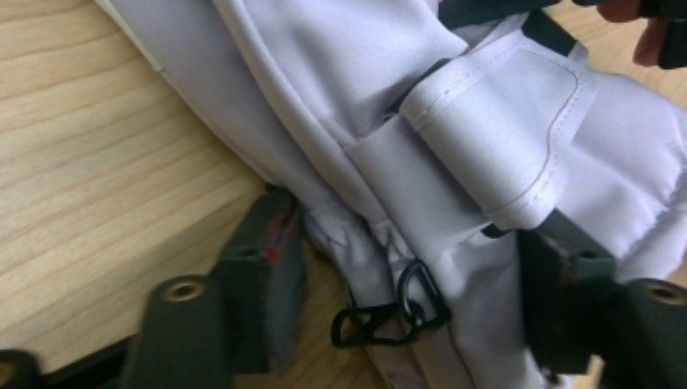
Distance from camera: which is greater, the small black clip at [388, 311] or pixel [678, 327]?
the small black clip at [388, 311]
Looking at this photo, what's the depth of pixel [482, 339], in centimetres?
8.1 cm
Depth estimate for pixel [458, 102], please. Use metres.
0.071 m
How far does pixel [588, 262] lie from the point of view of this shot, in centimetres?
6.7 cm
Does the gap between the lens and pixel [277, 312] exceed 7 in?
no
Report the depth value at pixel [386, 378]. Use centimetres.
9.2 cm
